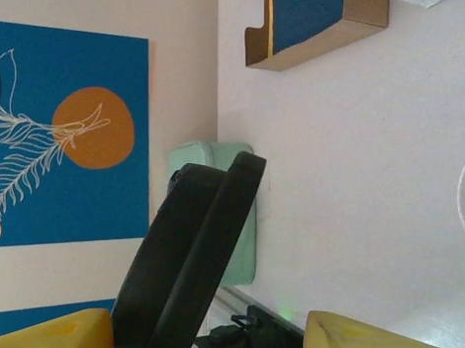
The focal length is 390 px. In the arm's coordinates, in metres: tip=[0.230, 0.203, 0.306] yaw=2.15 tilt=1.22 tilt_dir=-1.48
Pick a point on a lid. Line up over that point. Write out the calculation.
Lid: pixel (185, 269)
Spot straight below the gripper: (208, 327)
Error right in the image: about 0.005 m (measured parallel to the ground, though from here the point appears left of the landing spot)
Error up in the image: about 0.016 m
Image right, in the arm's axes = (cos(yaw), sin(yaw)) = (cos(2.15), sin(2.15)) = (-0.547, 0.837)
Image up, in the arm's axes = (-sin(yaw), cos(yaw)) = (-0.837, -0.547)
Move = error right * image right + error up * image up = 0.005 * (-0.547, 0.837) + 0.016 * (-0.837, -0.547) = (-0.016, -0.005) m
Target = tip + move = (0.230, 0.203) + (-0.016, -0.005) = (0.214, 0.198) m
Distance to move = sqrt((-0.016)^2 + (-0.005)^2) = 0.017 m
Lined up to begin with (within 0.02 m)? 0.017 < 0.02, so yes
